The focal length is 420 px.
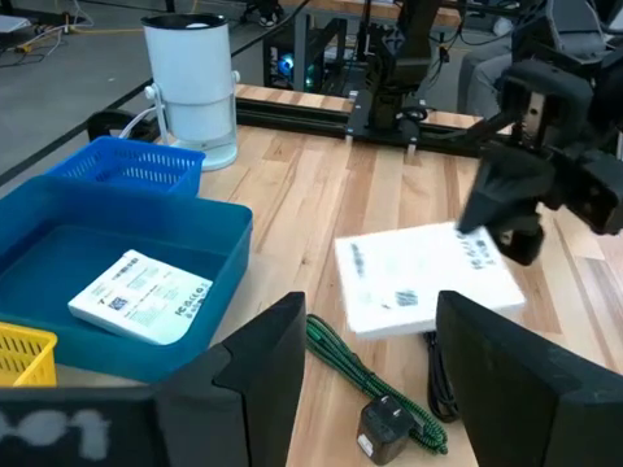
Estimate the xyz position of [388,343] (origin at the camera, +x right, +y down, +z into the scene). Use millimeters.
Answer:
(74, 105, 398)

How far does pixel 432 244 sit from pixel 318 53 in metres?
2.28

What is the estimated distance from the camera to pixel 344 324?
0.41 m

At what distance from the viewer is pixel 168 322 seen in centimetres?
37.0

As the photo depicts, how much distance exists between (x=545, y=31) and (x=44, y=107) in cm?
304.9

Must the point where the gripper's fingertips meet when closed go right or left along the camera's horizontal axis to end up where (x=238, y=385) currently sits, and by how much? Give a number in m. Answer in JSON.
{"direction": "left", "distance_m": 0.027}

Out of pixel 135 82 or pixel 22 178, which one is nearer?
pixel 22 178

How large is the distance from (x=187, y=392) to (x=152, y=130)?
68.3 cm

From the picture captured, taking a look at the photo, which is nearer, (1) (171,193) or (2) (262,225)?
(1) (171,193)

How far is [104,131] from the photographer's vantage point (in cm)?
67.2

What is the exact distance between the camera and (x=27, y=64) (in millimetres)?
3267

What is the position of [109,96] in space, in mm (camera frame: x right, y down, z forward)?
(-1345, -914, 2889)

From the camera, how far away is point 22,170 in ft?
6.96

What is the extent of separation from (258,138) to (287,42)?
76.92 inches

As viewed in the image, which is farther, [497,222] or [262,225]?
[262,225]

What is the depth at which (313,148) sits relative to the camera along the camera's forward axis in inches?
27.49

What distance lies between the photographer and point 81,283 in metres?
0.44

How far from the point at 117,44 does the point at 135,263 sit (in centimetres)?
399.9

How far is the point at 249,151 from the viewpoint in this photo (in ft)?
2.25

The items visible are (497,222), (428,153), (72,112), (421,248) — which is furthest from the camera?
(72,112)

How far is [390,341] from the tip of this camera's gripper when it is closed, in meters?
0.31

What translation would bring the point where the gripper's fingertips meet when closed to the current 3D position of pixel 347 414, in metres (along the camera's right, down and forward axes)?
(0.012, 0.128, 0.232)

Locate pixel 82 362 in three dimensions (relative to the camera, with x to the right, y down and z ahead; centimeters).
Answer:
(-18.9, 10.7, 35.5)

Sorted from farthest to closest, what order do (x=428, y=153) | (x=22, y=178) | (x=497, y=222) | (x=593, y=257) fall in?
(x=22, y=178) → (x=428, y=153) → (x=593, y=257) → (x=497, y=222)

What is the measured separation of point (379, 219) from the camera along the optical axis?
1.809 ft

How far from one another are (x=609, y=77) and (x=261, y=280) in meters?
0.37

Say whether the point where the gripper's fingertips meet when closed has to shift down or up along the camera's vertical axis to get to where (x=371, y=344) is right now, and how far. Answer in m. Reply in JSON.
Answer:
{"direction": "down", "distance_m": 0.085}
